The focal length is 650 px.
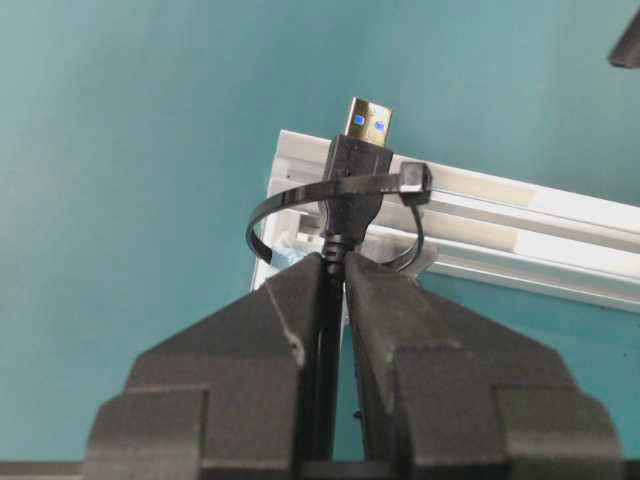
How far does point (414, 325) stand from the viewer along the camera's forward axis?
0.093 metres

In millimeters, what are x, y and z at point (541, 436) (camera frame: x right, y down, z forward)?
(23, 20, 68)

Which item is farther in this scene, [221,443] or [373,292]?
[373,292]

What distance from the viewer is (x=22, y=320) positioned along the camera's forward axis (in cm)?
20.3

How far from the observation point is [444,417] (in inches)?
2.78

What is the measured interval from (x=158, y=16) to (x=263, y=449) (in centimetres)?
22.1

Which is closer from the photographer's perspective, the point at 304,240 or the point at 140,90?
the point at 304,240

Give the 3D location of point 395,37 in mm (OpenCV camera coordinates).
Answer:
(32, -86, 265)

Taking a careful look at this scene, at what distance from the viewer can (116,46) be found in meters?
0.242

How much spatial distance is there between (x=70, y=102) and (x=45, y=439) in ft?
0.379

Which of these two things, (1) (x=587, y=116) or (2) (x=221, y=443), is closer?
(2) (x=221, y=443)

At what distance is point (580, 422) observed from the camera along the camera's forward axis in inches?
2.72

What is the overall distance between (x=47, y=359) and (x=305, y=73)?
139mm

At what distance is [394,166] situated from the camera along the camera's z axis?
0.684 feet

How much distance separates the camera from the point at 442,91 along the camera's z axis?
25.9 cm

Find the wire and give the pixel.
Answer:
(327, 380)

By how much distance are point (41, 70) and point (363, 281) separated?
170mm

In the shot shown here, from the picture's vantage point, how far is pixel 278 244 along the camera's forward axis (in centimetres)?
18.9
